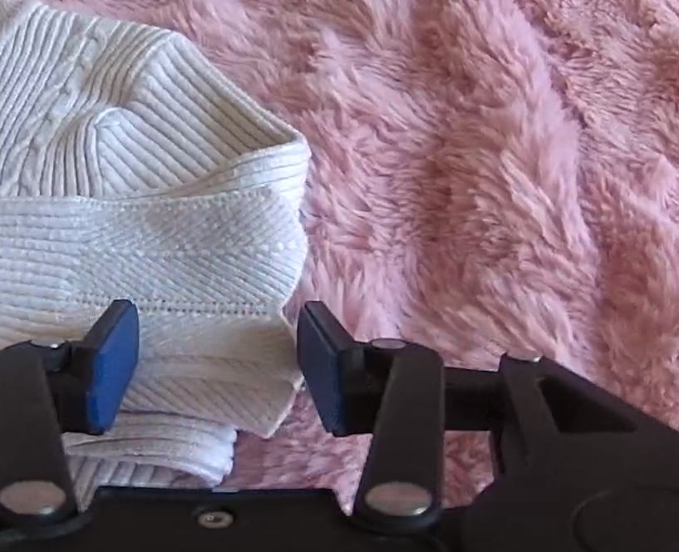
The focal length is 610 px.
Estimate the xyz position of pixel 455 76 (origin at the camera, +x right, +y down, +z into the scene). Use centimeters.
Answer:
(4.9, -7.8, 23.9)

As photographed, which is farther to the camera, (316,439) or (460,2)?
(460,2)

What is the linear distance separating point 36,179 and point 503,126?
0.561ft

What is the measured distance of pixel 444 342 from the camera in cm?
18.0

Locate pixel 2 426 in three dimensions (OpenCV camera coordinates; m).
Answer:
(-0.040, 0.020, 0.066)

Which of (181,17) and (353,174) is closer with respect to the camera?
(353,174)

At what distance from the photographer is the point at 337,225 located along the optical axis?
0.197 meters

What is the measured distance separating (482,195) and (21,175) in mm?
165

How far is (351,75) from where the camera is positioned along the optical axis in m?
0.232

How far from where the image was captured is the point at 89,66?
0.242 meters

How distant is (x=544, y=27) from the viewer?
0.931 ft

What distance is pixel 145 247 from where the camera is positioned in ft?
0.604

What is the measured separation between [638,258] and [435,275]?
0.073 meters

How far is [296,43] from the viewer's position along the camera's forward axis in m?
0.254

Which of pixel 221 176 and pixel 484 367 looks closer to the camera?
pixel 484 367

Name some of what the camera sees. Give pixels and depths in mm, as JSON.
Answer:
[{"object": "pink blanket", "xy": [503, 54], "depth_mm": 233}]

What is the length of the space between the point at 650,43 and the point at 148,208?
0.253 m

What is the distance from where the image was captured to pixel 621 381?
0.174 m
